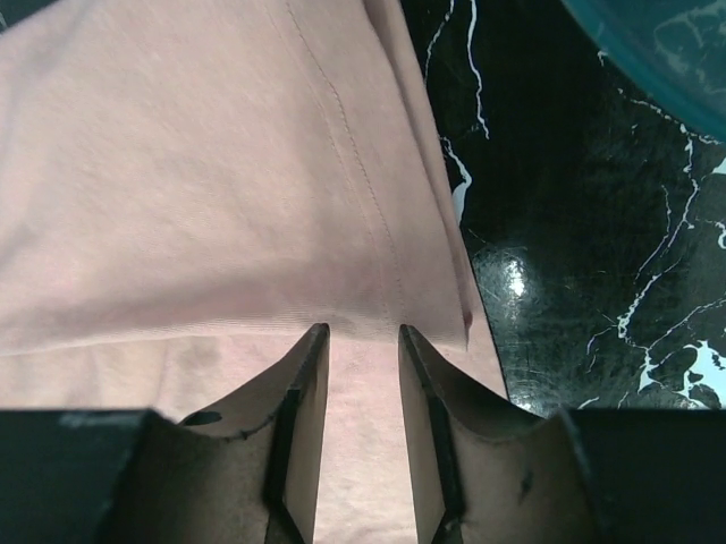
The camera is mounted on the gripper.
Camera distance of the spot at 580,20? I'd estimate 11.9 centimeters.
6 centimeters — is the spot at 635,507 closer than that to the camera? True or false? true
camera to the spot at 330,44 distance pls Roughly 12.6 centimeters.
